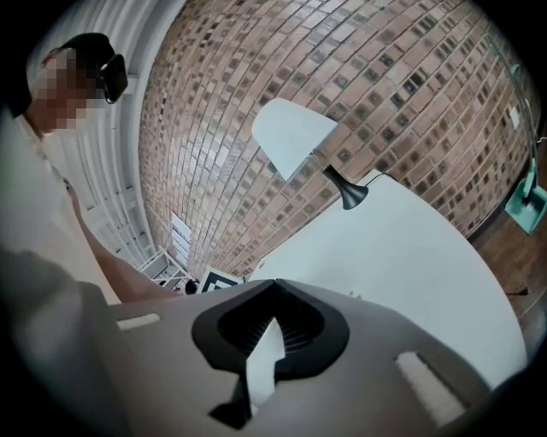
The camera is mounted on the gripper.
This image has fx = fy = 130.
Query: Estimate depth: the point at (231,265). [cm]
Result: 110.6 centimetres
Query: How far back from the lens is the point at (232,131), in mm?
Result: 502 millimetres
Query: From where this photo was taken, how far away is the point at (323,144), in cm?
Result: 41.3 centimetres
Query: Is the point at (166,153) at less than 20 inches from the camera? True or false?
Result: false
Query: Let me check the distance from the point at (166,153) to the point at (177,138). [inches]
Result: 8.2 inches
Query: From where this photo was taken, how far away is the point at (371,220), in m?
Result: 0.241 metres
